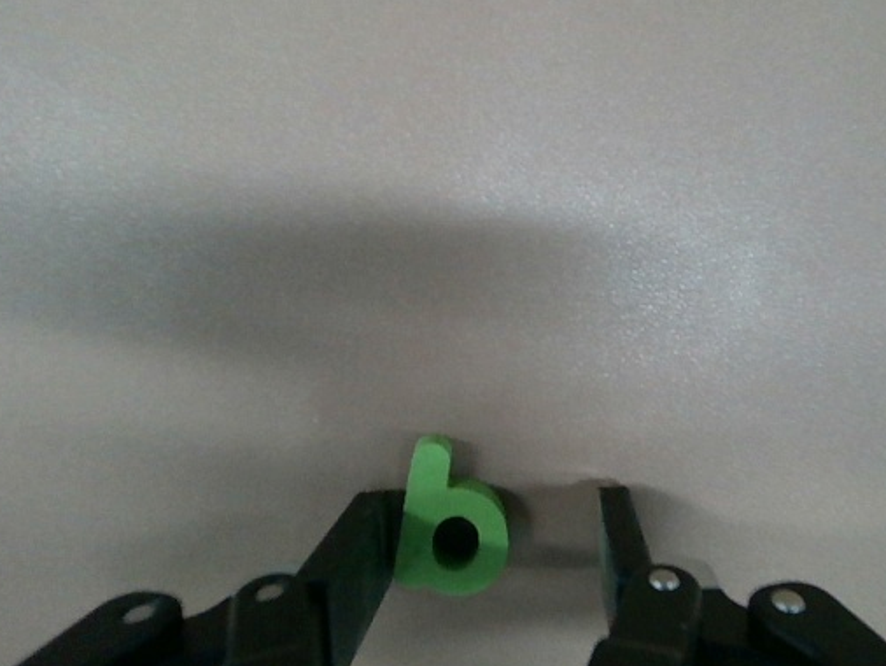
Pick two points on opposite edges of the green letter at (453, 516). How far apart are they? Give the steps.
True span ~ 2.2 cm
Edge pixels: (403, 510), (507, 524)
Apparent span = sqrt((507 - 403)**2 + (524 - 510)**2) = 105 px
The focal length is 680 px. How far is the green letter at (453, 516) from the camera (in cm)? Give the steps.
Distance = focal length * true span / apparent span = 680 * 2.2 / 105 = 14.2 cm
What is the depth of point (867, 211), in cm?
15.5
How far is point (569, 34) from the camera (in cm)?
15.1
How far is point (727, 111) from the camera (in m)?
0.153
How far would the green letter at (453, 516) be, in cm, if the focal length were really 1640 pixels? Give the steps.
Distance = focal length * true span / apparent span = 1640 * 2.2 / 105 = 34.4 cm
